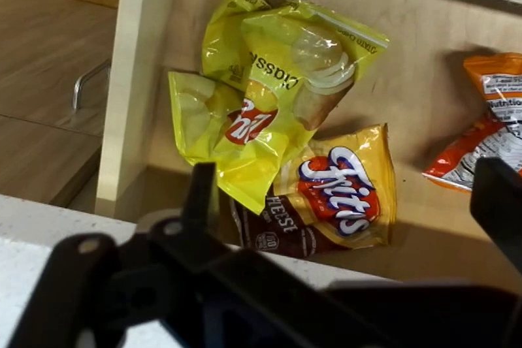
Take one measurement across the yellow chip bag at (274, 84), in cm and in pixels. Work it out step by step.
Actual span ~ 14.6 cm
Edge pixels: (224, 190), (312, 4)
Apparent span = sqrt((312 - 224)**2 + (190 - 4)**2) = 206 px
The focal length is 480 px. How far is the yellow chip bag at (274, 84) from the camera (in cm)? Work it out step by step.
Depth = focal length * actual span / apparent span = 480 * 14.6 / 206 = 34.0 cm
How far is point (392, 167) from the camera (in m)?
0.366
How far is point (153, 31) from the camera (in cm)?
30.4
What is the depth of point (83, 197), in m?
0.363
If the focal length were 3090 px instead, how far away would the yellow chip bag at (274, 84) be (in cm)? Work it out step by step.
Depth = focal length * actual span / apparent span = 3090 * 14.6 / 206 = 219.0 cm
